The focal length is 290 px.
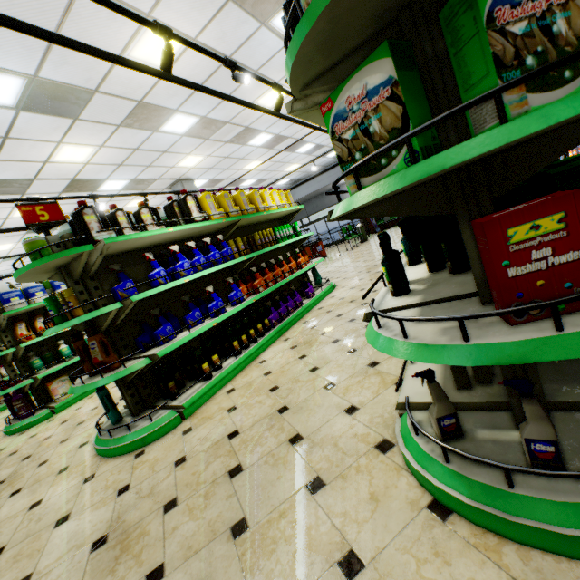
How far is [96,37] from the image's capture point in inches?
164

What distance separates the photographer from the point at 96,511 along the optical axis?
2.07 m

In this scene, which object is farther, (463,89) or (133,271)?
(133,271)

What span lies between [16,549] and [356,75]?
3438mm

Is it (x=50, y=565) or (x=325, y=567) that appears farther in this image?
(x=50, y=565)

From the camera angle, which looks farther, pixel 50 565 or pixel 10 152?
pixel 10 152

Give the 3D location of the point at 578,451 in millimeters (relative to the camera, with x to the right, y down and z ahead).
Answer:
(1081, 606, 1086)

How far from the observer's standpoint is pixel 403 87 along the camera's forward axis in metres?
0.92

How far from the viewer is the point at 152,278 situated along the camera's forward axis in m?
3.13

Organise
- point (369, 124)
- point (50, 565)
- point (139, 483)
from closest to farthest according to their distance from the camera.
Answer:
point (369, 124)
point (50, 565)
point (139, 483)

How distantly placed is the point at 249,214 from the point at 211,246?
0.96 m

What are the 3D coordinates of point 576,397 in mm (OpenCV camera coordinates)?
(1297, 486, 1312)

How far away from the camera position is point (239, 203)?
14.9ft

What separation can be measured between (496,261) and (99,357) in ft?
10.6

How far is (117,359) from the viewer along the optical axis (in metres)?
2.87

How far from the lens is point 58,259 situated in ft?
8.44

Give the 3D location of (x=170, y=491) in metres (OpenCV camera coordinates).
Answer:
(-0.81, 1.37, 1.97)

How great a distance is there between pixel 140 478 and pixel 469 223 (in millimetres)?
2775

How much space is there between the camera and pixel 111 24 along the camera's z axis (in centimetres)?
407

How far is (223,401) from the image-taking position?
3037 millimetres

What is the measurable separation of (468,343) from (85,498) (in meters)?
2.94

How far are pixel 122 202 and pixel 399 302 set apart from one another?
39.7 ft

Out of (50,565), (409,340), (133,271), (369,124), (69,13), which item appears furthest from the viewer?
(69,13)
